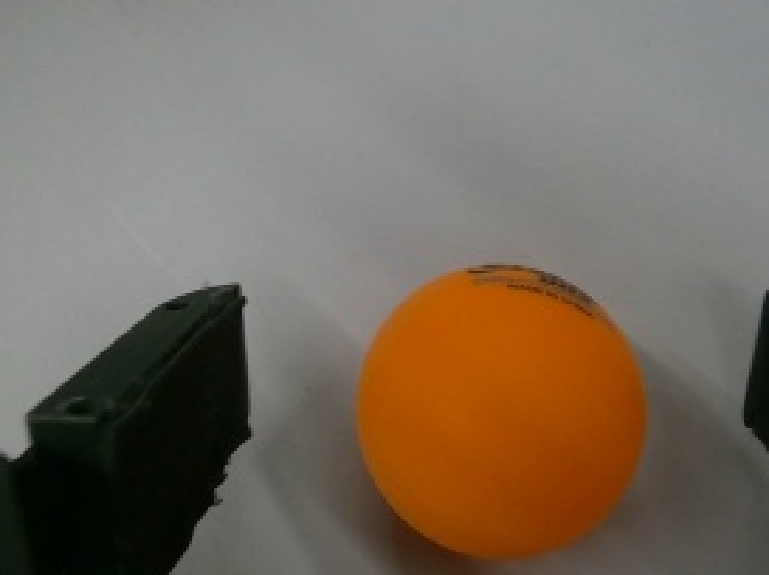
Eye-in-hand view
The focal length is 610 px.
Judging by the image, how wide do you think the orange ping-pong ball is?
~3.8 cm
